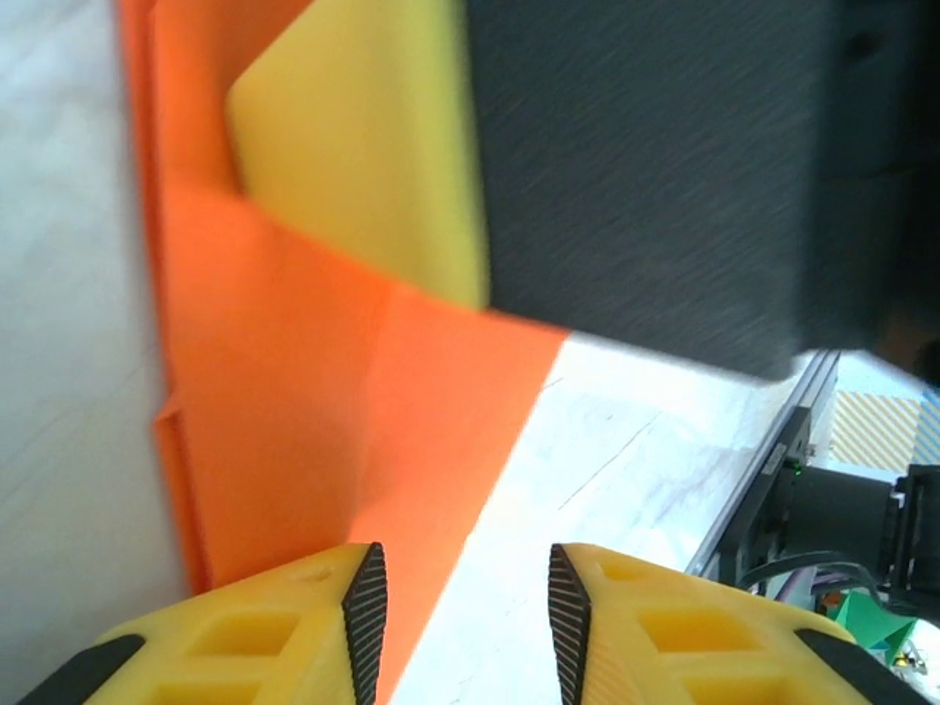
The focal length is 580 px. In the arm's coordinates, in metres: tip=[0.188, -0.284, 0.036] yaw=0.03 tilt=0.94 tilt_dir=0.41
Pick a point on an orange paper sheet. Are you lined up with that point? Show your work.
Orange paper sheet: at (344, 407)
Spot straight below the gripper: (374, 536)
Offset right in the picture ~ -0.006 m
Offset up in the picture ~ 0.025 m
Picture right, in the arm's axes = (cos(yaw), sin(yaw)) = (cos(0.03), sin(0.03)) = (1.000, 0.030)
Picture up, in the arm's axes = (-sin(yaw), cos(yaw)) = (-0.030, 1.000)
Move = offset right * picture right + offset up * picture up = -0.006 * (1.000, 0.030) + 0.025 * (-0.030, 1.000) = (-0.007, 0.025) m
New position = tip + move = (0.188, -0.284) + (-0.007, 0.025) = (0.181, -0.259) m
Distance to move = sqrt((-0.007)**2 + 0.025**2) = 0.026 m
Lined up (within 0.02 m)? 0.026 >= 0.02, so no
